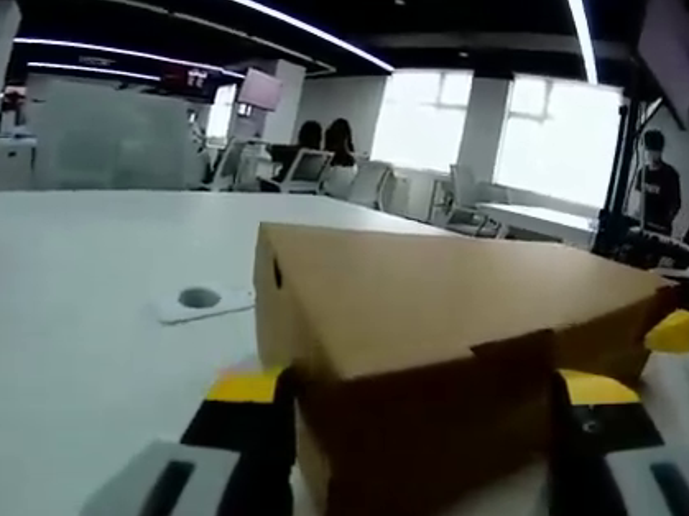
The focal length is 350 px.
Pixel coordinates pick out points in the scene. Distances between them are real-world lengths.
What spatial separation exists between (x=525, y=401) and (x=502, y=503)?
68 mm

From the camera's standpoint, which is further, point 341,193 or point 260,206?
point 341,193

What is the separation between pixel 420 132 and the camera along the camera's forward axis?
5.344 meters

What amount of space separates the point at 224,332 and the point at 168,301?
6.9cm

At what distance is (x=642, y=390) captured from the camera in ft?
0.667

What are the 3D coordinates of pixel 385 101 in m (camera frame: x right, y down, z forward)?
(0.670, -2.839, 5.805)

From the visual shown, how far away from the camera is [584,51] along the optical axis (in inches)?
100.76

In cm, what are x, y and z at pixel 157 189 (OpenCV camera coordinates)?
(-49.9, -16.0, 80.0)

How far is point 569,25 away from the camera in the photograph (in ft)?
8.695

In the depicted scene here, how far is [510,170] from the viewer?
4.493 metres

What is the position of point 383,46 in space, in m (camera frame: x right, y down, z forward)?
(0.467, -3.137, 4.466)

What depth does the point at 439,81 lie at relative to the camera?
5032 mm

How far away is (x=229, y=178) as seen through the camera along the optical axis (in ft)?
8.412

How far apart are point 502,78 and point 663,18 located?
4.777 meters

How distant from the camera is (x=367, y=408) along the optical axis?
3.38 inches

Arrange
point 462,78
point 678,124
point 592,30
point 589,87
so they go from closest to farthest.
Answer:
point 678,124, point 592,30, point 589,87, point 462,78

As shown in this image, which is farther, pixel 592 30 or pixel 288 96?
pixel 288 96

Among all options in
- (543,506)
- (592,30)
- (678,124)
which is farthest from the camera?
(592,30)

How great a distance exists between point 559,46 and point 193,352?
4.569m

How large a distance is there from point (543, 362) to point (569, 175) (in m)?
4.993

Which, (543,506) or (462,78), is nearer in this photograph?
(543,506)

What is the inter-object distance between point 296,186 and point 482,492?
9.765 feet

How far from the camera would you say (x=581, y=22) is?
79.12 inches
